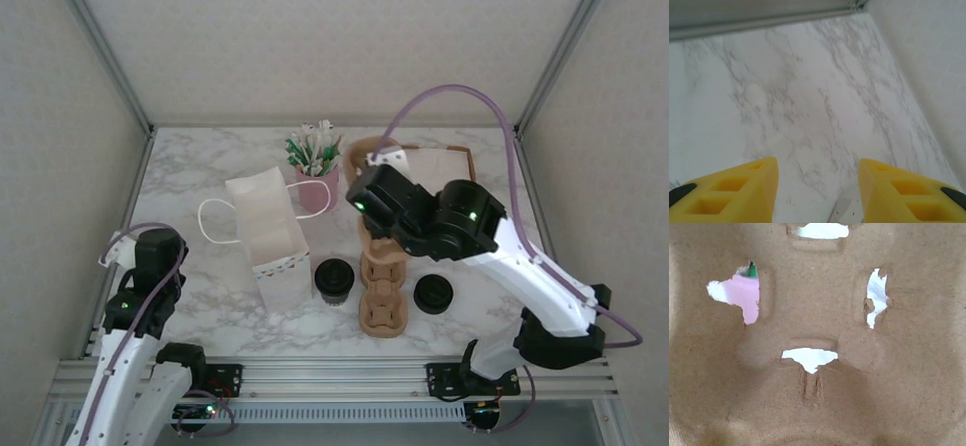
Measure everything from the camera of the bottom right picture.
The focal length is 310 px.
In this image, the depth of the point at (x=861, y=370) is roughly 11.5 centimetres.
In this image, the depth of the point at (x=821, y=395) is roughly 9.6 centimetres.
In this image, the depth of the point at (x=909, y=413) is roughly 9.3 centimetres.
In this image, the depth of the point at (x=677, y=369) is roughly 8.7 centimetres.
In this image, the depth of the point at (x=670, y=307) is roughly 8.2 centimetres.
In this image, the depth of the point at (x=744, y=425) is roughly 9.4 centimetres.
